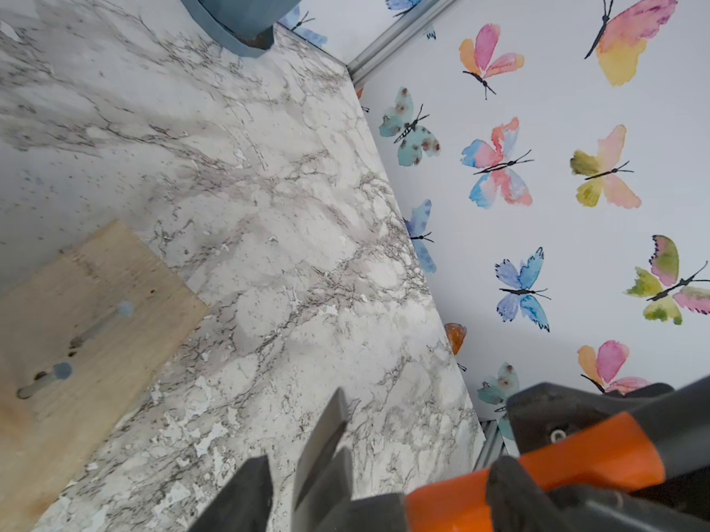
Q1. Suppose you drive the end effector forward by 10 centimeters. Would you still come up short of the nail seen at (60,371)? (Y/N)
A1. N

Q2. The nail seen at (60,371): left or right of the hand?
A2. Left.

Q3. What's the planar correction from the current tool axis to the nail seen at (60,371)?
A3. 15.8 centimeters to the left, then 3.7 centimeters down.

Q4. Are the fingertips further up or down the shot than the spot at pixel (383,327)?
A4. Down.

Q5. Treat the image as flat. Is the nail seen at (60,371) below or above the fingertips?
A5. Above.

